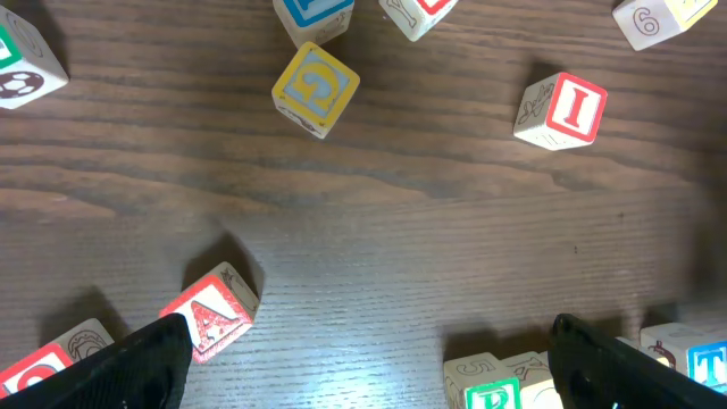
<question>In image pixels, stepping by dx = x of the cube at column 563, row 101 minus x of the block at column 316, row 85 moves you which way, right or left?</question>
<answer>Right.</answer>
<question>Judging by the camera image, is 'the gripper is not to the right of the cube at column 563, row 101' false or true?</question>
<answer>True.</answer>
